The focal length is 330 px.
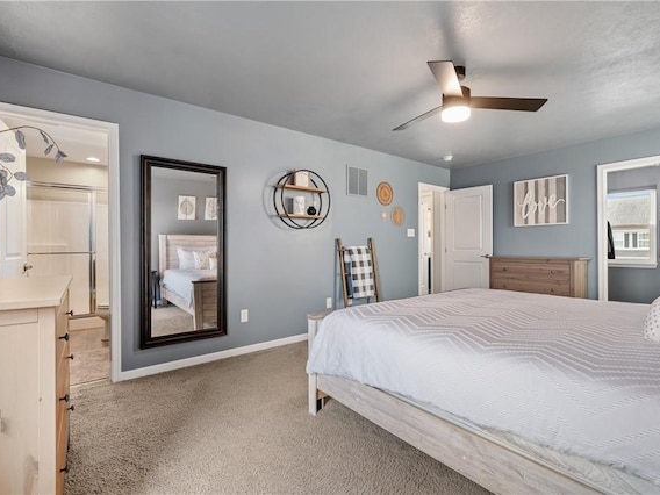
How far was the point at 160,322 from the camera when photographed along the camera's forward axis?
289 cm

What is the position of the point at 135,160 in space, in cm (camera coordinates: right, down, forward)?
(-163, -72, 277)

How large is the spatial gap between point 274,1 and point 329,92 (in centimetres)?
109

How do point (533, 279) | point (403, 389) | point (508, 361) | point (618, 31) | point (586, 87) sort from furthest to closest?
point (533, 279) > point (586, 87) > point (618, 31) > point (403, 389) > point (508, 361)

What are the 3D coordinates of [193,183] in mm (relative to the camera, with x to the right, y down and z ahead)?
(-1267, -596, 3073)

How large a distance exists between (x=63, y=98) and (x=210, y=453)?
2.70 m

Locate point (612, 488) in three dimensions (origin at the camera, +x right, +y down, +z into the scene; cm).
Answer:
(86, 73, 103)

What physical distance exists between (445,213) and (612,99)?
2770 millimetres

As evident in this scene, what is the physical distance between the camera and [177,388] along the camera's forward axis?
2549mm

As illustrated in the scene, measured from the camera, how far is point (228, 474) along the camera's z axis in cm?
160

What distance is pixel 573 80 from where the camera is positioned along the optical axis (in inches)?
103

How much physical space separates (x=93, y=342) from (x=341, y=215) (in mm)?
3230

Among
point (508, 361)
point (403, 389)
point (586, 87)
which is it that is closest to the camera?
point (508, 361)

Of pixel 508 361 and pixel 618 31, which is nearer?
pixel 508 361

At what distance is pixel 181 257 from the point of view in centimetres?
301

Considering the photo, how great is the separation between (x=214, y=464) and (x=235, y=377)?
1.13m

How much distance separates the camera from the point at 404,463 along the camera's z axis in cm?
170

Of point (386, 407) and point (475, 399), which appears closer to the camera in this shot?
point (475, 399)

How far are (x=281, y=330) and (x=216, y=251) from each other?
1148 mm

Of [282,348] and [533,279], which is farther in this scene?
[533,279]

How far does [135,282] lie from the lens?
2756mm

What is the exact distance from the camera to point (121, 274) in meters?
2.68

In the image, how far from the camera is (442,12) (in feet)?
6.02
